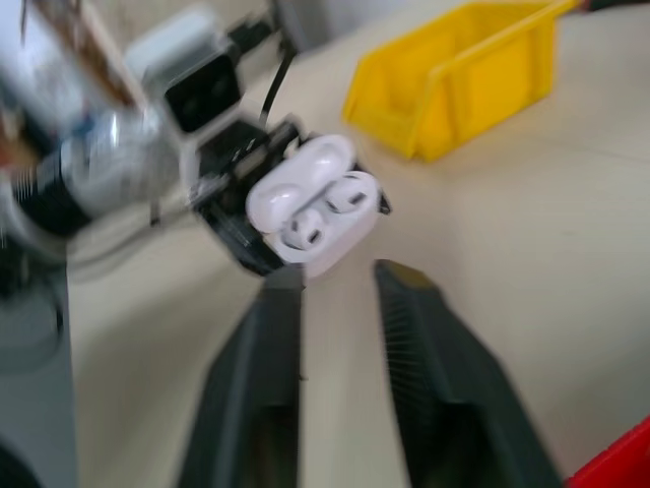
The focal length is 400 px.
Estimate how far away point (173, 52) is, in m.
0.20
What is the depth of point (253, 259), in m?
0.20
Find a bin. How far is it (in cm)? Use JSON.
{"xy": [448, 80], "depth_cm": 31.8}
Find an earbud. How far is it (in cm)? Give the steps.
Location: (303, 234)
Opposite edges: (287, 244), (323, 217)
Size in the image = √((323 − 287)² + (244 − 217)²) = 45 px
Actual size ≈ 2.0 cm
Depth = focal length × actual size ÷ size in the image = 400 × 2.0 ÷ 45 = 17.8 cm
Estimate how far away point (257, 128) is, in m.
0.24
